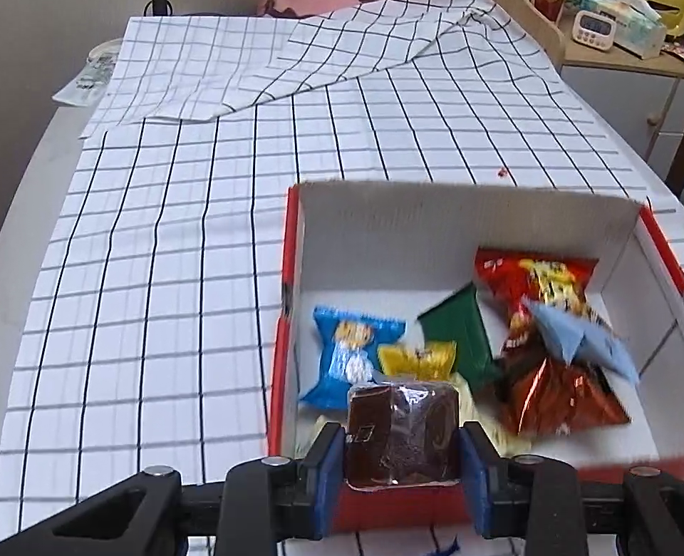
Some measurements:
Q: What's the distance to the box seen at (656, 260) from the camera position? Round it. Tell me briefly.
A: About 36 centimeters from the camera.
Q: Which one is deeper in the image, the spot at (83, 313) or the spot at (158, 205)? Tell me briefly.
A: The spot at (158, 205) is further.
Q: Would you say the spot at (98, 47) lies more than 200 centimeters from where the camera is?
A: No
